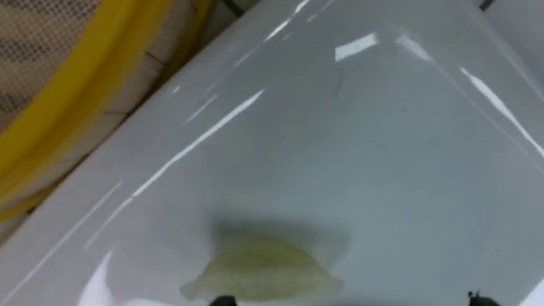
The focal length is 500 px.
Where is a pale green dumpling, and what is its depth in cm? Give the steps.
Position in the image: (263, 270)
Endpoints: (262, 240), (262, 301)
Span in the image = 301 − 240 = 61 px
Physical span ≈ 2.0 cm
Distance from the camera = focal length × physical span ÷ span in the image = 500 × 2.0 ÷ 61 = 16.4 cm
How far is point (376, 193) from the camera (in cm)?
16.1
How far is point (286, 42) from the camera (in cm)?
14.5
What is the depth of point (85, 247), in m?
0.143
